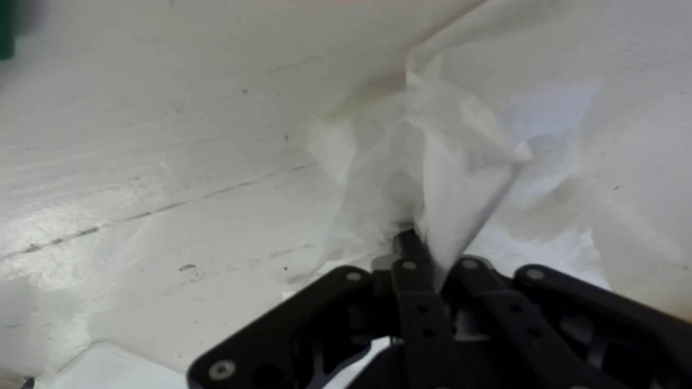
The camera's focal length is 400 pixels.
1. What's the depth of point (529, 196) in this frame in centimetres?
around 17.4cm
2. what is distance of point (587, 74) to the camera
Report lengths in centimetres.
around 14.7cm
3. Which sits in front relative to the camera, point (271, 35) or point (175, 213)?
point (271, 35)
